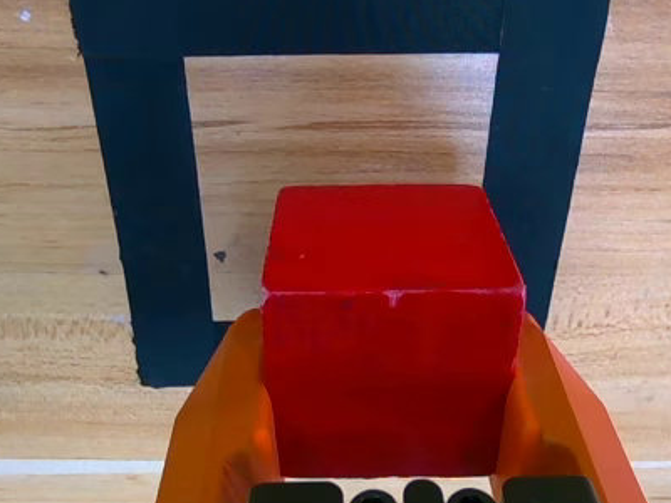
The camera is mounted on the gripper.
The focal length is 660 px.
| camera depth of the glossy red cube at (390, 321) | 103 mm |
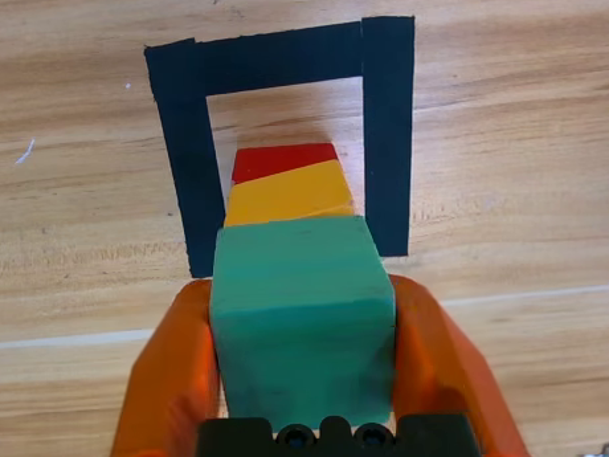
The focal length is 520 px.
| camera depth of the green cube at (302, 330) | 112 mm |
